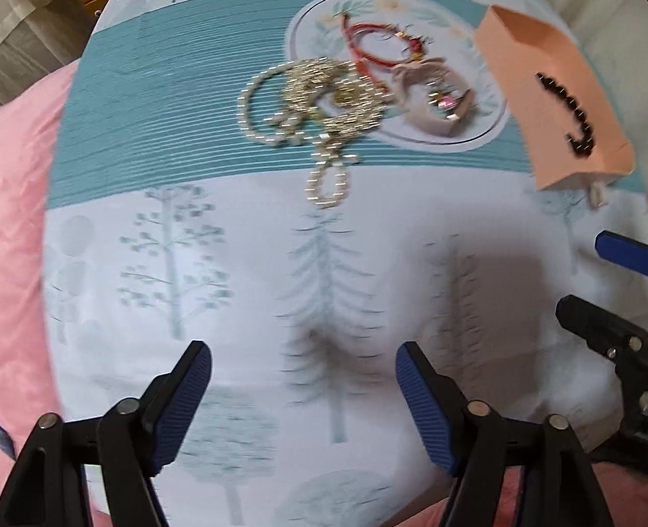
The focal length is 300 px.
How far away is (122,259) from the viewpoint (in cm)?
18.1

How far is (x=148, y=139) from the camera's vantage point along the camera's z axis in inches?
7.46

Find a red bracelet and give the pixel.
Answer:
(376, 45)

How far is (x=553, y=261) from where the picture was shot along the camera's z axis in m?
0.194

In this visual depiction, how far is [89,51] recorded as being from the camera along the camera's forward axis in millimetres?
197

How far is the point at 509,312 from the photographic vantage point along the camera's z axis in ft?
0.618

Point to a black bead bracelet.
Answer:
[569, 106]

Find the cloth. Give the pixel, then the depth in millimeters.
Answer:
(252, 279), 183 millimeters

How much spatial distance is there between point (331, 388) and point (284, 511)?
0.367 feet

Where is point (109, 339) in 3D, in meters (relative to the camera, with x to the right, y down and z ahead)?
(-0.155, 0.055, 0.175)

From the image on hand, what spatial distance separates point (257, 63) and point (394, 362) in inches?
9.52

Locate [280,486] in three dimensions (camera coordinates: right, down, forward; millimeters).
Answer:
(-28, 158, 171)

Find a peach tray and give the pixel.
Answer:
[592,151]

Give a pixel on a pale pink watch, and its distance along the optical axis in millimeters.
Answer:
(434, 101), 200 millimeters

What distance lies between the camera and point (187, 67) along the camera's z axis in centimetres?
19.6

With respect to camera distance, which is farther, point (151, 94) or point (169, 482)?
point (151, 94)

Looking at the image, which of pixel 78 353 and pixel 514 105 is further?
pixel 514 105

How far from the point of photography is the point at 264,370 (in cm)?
17.9

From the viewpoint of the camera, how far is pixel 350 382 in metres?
0.180

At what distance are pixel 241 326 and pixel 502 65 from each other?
301mm

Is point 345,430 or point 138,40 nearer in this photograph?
point 345,430

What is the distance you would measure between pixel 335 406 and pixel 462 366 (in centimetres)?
9.0
